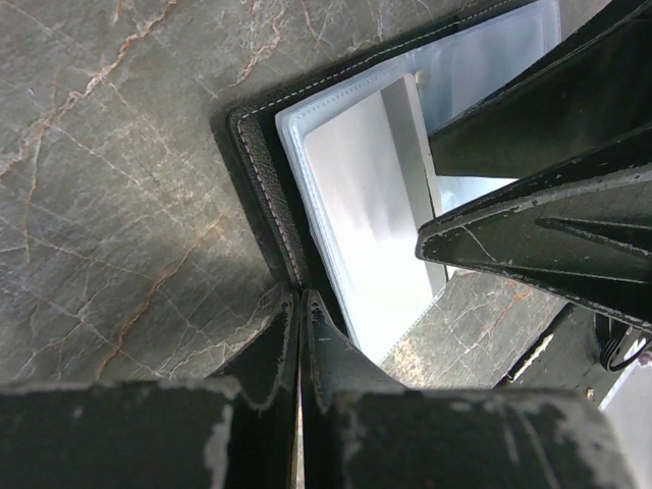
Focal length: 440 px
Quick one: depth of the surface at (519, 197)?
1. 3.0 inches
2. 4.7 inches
2.
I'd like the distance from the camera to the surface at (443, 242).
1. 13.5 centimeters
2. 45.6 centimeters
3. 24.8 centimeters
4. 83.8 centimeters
1.
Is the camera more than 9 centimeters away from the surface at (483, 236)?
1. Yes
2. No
1.
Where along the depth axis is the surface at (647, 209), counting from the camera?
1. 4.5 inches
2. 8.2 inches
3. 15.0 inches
1.
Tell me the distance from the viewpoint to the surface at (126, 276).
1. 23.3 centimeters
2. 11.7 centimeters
2.
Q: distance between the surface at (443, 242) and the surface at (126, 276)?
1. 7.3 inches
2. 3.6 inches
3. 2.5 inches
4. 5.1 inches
2.
